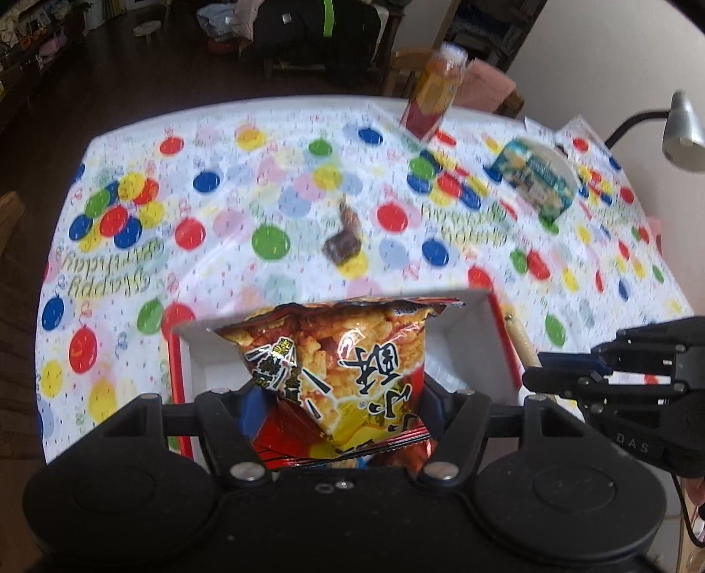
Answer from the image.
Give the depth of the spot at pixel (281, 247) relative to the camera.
381 millimetres
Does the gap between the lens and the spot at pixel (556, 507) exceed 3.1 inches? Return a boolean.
False
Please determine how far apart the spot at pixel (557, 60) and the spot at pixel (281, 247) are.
1197 millimetres
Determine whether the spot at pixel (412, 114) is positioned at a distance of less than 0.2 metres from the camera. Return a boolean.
False
